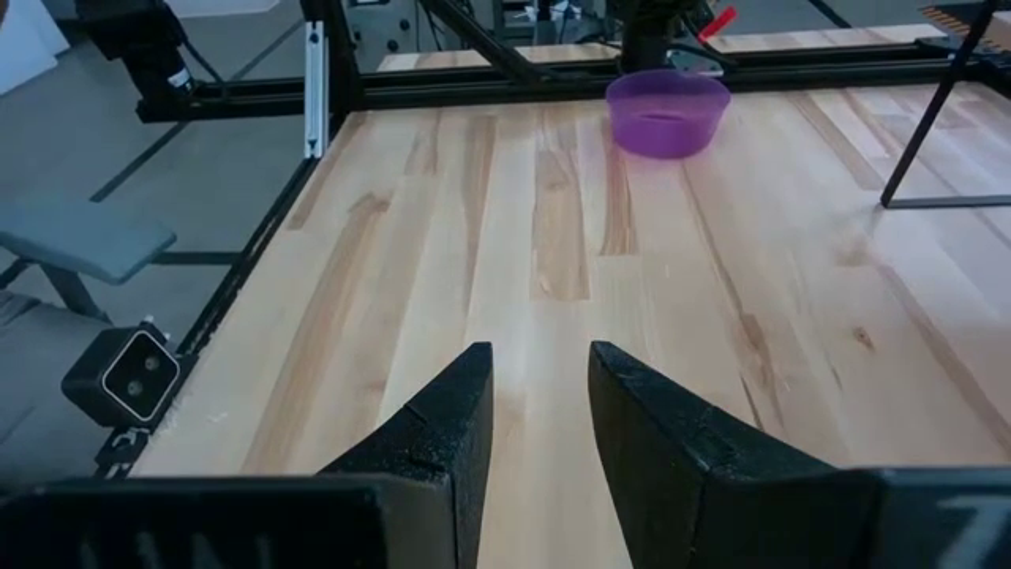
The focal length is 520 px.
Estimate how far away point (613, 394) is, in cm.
9.0
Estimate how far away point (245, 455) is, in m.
0.299
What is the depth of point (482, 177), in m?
0.497
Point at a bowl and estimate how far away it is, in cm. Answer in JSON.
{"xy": [668, 103], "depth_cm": 54.6}
